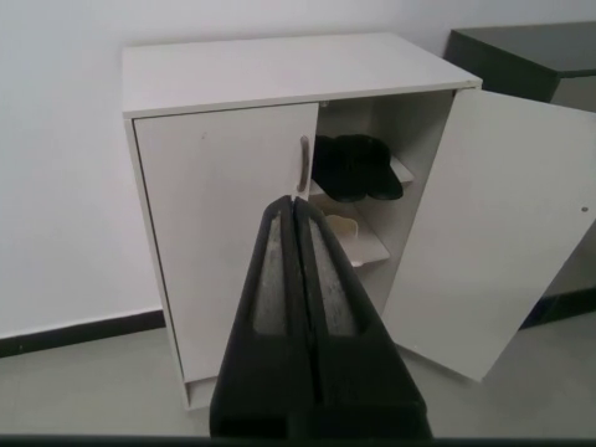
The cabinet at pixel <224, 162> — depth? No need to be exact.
about 0.59 m

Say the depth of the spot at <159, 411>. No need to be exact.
about 1.03 m

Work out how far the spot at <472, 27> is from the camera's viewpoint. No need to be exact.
about 0.95 m

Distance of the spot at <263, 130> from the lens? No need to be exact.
about 0.58 m

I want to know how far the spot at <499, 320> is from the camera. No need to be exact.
about 0.90 m

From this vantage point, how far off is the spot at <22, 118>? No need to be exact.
about 0.73 m

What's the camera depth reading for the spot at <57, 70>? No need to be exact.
about 0.71 m

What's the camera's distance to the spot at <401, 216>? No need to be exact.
about 0.93 m

